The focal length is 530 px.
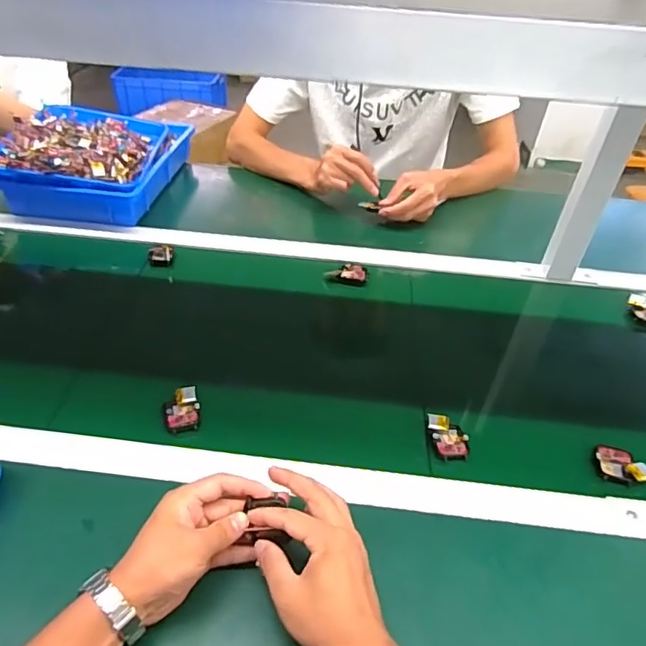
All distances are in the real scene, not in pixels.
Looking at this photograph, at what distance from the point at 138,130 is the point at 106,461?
646 millimetres

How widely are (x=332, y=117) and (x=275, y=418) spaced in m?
0.715

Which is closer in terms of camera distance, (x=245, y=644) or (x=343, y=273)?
(x=245, y=644)

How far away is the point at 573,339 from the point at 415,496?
666 millimetres

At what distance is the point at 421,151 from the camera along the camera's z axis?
1132mm

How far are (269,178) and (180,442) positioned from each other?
65.3 cm

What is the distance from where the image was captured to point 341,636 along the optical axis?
0.345 meters

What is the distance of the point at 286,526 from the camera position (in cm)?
40.0

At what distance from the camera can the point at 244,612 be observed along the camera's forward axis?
0.414 metres

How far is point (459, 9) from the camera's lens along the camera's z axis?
30.2cm

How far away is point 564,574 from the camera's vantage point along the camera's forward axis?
1.596ft

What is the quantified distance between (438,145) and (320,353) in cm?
50.1

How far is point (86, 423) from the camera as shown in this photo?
21.77 inches

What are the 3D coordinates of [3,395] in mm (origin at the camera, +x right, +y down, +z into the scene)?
(-361, 83, 573)

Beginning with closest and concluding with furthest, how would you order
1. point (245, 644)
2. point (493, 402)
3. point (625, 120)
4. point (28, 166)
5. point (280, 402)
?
point (245, 644), point (280, 402), point (625, 120), point (28, 166), point (493, 402)

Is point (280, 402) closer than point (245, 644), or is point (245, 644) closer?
point (245, 644)

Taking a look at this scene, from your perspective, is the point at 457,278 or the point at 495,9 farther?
the point at 457,278

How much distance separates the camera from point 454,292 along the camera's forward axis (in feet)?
3.360

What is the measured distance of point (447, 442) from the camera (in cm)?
56.3

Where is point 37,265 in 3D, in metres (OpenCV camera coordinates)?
(-0.505, -0.098, 0.914)

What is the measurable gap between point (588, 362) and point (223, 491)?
33.78 inches

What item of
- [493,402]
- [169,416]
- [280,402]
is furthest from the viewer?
[493,402]

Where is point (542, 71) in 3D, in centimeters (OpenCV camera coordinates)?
(12.2, -14.0, 31.6)
